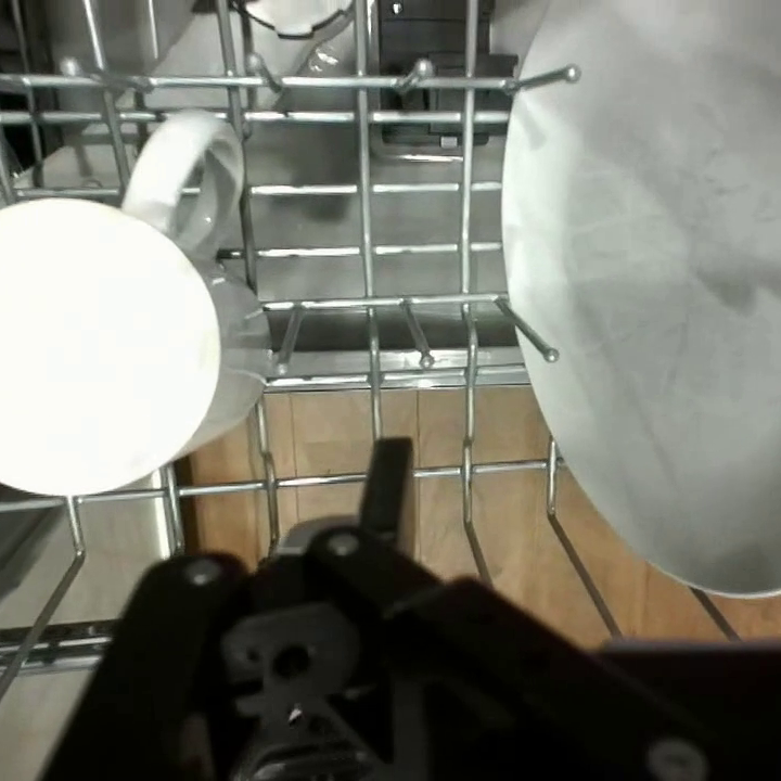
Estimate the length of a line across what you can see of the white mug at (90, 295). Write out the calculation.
Physical span ≈ 7.9 cm
Edge pixels: (39, 200), (177, 457)
Span in the image = sqrt((177 - 39)^2 + (457 - 200)^2) = 292 px
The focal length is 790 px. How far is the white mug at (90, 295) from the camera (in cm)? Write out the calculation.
Distance = focal length * physical span / span in the image = 790 * 7.9 / 292 = 21.4 cm
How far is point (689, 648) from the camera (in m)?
0.098
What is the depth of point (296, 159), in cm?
32.4
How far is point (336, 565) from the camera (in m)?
0.110
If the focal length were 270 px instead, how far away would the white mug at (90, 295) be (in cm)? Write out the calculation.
Distance = focal length * physical span / span in the image = 270 * 7.9 / 292 = 7.3 cm
